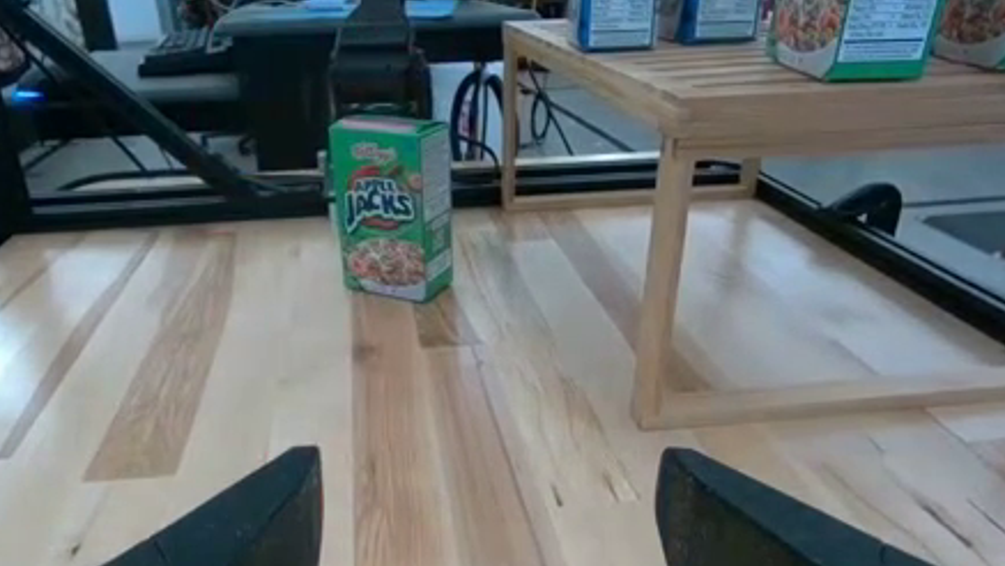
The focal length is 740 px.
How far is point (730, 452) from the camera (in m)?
0.373
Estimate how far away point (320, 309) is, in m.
0.544
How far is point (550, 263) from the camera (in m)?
0.604
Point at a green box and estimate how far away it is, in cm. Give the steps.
Position in the image: (858, 1)
Edges: (776, 8), (939, 8)
Span in pixels = 939 - 776 = 163 px
Real span ~ 7.1 cm
Depth = focal length * real span / span in pixels = 740 * 7.1 / 163 = 32.2 cm
